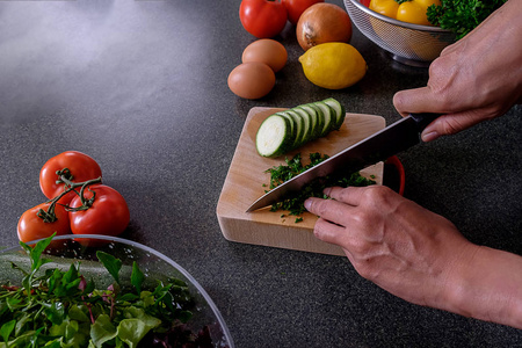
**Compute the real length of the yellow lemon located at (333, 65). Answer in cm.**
My estimate is 8.6 cm.

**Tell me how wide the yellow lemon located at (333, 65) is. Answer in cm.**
About 6.1 cm across.

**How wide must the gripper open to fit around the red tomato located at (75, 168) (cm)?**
Around 6.9 cm across.

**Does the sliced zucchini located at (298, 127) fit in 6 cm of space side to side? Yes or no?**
Yes

